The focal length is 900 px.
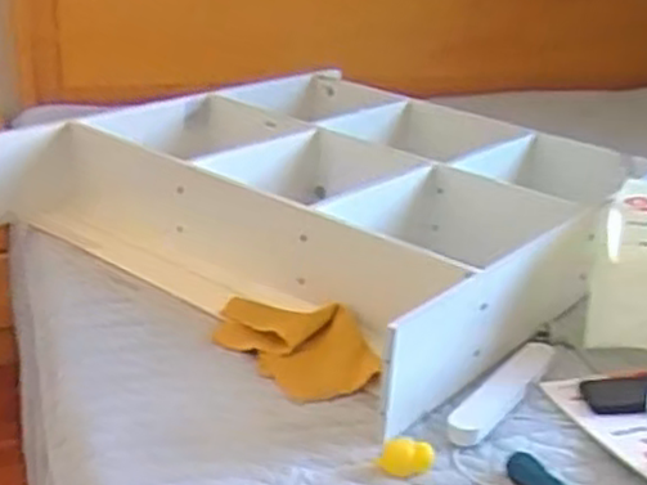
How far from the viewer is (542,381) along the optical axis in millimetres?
1101

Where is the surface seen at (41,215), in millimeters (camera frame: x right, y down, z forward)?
(-436, -42, 1426)

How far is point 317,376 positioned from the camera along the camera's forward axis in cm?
109.9

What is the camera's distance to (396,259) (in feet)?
3.67

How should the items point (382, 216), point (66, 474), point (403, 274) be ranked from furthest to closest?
point (382, 216) → point (403, 274) → point (66, 474)

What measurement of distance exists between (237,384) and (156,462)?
0.18 meters

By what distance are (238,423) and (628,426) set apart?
0.44 meters

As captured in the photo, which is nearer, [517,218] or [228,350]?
[228,350]

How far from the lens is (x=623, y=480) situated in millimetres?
921

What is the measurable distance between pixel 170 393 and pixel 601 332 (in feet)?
1.81

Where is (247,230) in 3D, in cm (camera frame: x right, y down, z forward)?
(-10.5, -1.6, 126.0)

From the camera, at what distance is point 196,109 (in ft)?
5.39

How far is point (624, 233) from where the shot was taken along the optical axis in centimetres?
117.0

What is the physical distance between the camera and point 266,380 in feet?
3.55

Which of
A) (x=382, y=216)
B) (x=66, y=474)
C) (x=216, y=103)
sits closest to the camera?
(x=66, y=474)

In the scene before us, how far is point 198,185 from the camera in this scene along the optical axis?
1288mm

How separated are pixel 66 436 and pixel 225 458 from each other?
0.17 meters

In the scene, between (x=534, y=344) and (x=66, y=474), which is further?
(x=534, y=344)

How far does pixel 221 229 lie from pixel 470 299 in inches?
15.81

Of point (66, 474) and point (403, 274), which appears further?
point (403, 274)

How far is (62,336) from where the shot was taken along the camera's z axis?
113.4 centimetres

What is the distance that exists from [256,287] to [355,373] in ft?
0.82

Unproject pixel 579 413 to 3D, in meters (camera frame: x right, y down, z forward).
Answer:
(0.299, 0.200, 1.041)
